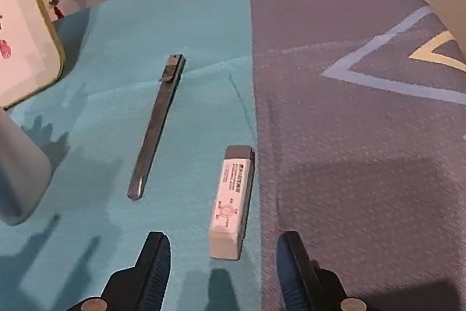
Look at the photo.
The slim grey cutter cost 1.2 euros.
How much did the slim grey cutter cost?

The slim grey cutter cost 1.2 euros.

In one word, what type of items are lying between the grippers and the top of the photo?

Stationery

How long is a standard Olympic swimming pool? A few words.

50 metres long

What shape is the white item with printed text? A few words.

A long rectangular block

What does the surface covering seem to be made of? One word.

Fabric

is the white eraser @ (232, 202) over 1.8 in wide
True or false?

false

